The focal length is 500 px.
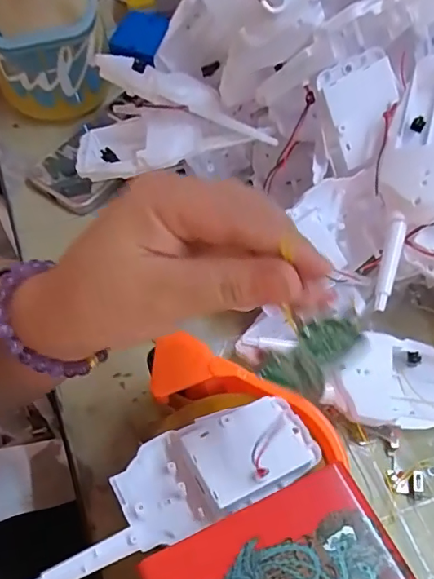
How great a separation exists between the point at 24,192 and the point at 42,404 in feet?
0.71

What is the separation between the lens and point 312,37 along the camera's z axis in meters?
0.38

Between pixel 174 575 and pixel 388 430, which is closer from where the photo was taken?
pixel 174 575

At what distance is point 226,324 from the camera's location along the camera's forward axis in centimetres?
39.5

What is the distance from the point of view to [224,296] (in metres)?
0.19

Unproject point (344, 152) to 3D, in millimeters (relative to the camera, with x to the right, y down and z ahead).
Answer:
(90, -90, 383)

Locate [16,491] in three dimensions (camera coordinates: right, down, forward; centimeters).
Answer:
(-16.8, 17.1, 39.6)

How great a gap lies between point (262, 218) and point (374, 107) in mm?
228

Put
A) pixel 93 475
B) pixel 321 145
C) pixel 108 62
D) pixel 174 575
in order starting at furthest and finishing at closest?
pixel 108 62
pixel 321 145
pixel 93 475
pixel 174 575

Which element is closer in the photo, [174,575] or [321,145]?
[174,575]

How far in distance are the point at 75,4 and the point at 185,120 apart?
0.573 feet

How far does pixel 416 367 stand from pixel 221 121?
245mm

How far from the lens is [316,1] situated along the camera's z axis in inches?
14.16

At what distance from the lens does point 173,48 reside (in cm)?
48.5

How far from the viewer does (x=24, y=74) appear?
49.4cm

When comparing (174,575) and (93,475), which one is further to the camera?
(93,475)

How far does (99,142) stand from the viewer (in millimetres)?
481

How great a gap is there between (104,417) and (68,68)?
12.77 inches

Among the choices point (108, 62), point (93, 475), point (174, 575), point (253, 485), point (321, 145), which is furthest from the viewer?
point (108, 62)

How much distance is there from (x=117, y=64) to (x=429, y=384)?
35.5 cm

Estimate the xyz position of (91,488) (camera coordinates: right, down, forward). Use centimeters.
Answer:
(-8.8, 14.1, 33.2)

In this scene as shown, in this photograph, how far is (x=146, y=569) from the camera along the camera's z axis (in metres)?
0.22

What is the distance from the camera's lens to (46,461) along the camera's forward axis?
16.06 inches
